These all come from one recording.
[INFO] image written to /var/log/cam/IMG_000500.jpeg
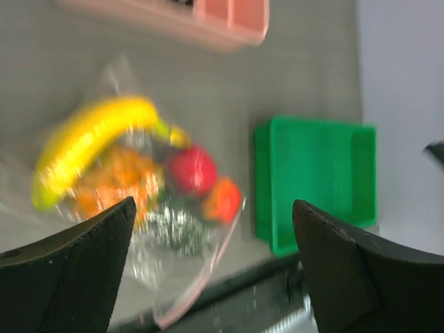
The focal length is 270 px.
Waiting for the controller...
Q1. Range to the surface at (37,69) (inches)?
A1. Approx. 13.0 inches

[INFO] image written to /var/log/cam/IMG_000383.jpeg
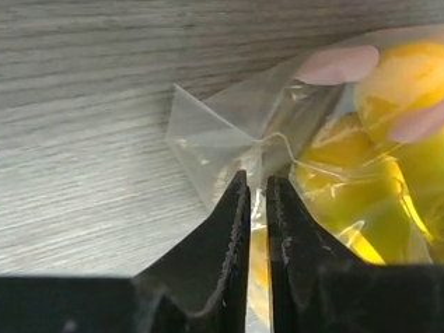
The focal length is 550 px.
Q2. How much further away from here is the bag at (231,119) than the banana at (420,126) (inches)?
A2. Approx. 0.9 inches

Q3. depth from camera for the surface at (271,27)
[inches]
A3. Approx. 6.6 inches

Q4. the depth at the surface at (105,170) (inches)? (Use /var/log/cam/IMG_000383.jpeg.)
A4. Approx. 6.6 inches

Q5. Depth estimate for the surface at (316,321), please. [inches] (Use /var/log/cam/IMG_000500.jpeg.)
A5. Approx. 4.4 inches

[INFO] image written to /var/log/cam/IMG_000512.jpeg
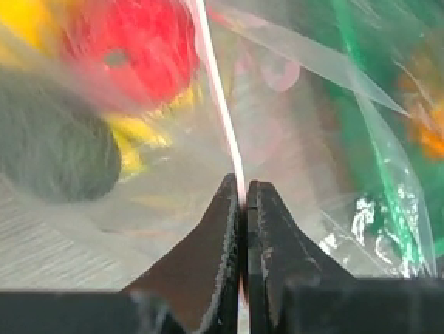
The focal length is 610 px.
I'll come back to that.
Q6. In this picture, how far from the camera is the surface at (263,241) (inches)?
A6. Approx. 4.0 inches

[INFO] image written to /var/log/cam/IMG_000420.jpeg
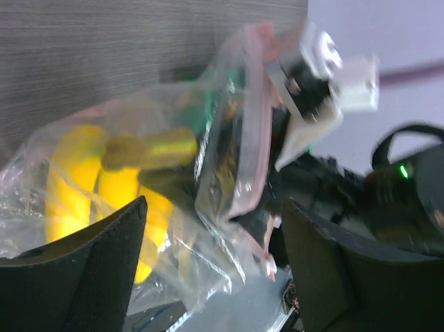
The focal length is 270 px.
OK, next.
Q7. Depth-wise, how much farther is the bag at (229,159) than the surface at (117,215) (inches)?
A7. Approx. 2.8 inches

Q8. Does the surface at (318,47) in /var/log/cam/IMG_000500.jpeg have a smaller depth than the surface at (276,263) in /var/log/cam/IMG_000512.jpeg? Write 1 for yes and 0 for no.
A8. 0

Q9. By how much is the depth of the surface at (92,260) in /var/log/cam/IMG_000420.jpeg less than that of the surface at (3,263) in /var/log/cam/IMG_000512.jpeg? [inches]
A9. 12.4 inches

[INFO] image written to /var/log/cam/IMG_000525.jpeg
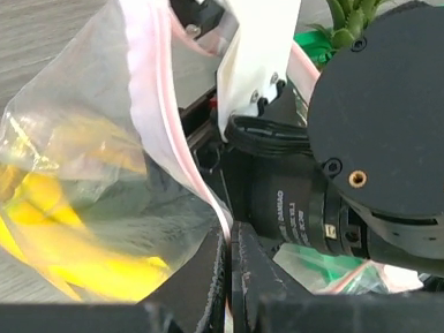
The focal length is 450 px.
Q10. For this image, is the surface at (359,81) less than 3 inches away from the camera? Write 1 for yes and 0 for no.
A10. 0

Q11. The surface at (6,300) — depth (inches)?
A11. Approx. 14.0 inches

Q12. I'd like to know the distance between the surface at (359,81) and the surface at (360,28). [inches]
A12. Approx. 12.7 inches

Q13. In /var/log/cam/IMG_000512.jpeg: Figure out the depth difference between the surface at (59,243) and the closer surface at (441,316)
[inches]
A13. Approx. 14.7 inches

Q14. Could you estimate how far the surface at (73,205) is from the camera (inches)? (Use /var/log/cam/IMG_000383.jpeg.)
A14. Approx. 6.7 inches

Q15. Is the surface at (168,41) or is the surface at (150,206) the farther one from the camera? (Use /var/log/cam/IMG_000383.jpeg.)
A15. The surface at (150,206)

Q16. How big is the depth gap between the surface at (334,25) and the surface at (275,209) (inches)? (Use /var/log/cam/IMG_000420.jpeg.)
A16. Approx. 17.2 inches

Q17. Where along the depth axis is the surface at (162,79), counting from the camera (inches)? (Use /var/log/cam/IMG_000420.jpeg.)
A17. Approx. 14.2 inches

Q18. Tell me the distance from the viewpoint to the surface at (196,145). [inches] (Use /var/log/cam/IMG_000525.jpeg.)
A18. Approx. 6.9 inches

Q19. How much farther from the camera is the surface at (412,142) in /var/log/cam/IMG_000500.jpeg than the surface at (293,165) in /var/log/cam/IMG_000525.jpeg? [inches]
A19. 20.5 inches

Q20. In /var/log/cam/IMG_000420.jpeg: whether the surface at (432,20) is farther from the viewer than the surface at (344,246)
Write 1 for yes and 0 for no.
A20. 1

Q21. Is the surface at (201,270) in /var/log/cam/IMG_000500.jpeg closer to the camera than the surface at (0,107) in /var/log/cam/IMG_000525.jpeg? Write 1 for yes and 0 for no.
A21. 0

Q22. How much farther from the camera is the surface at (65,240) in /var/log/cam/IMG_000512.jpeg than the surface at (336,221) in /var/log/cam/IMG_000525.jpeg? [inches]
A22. 9.0 inches

